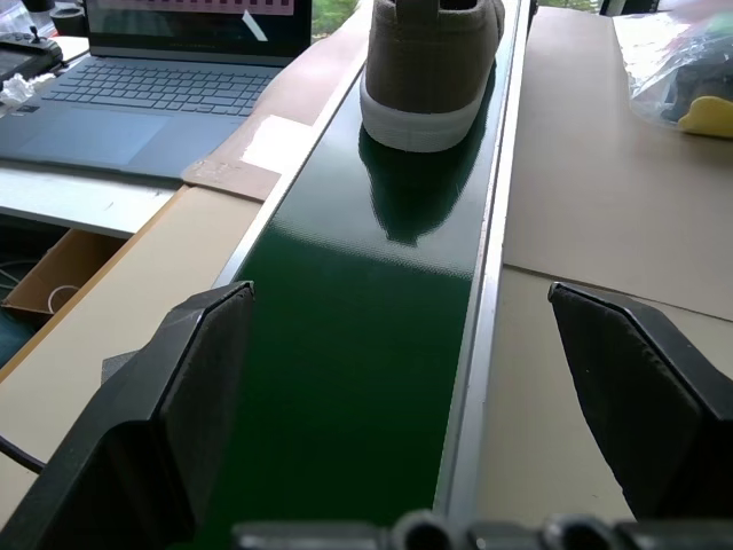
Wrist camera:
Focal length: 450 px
Camera distance of the point at (x=561, y=258)?
A: 24 centimeters
B: 11 centimeters
A

What depth does the camera see the green conveyor belt at (x=354, y=343) at?
A: 15 centimeters
B: 26 centimeters
A

Please tell me the depth of the grey-beige shoe at (x=433, y=59) as seen from the camera.
A: 5 centimeters
B: 19 centimeters
C: 10 centimeters
D: 3 centimeters
B

What's the depth of the point at (x=333, y=330) in this frame?
A: 16 centimeters
B: 9 centimeters
A

Let me know the depth of the point at (x=84, y=377).
A: 30 centimeters
B: 20 centimeters
C: 44 centimeters
D: 14 centimeters
B

In three-dimensional space, how far apart are the green conveyor belt at (x=354, y=343) and the grey-beige shoe at (x=433, y=59)?
A: 27 centimeters
B: 58 centimeters
C: 124 centimeters
D: 13 centimeters
D

